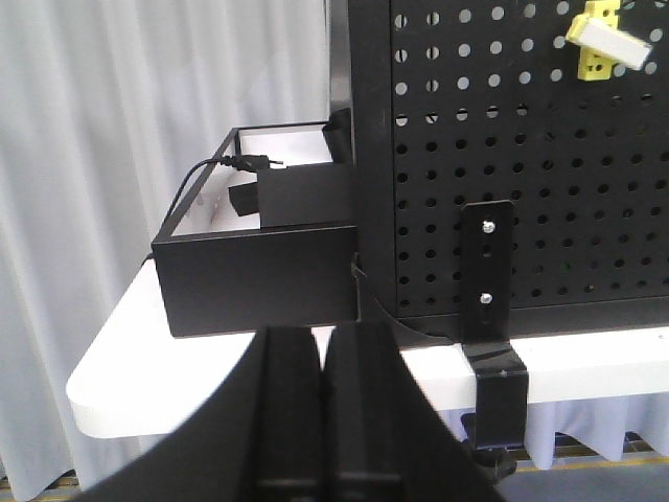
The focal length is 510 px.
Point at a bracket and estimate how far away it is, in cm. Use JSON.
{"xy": [503, 381], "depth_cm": 29.1}
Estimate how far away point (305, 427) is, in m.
0.078
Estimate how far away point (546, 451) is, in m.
1.127
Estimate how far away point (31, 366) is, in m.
1.194
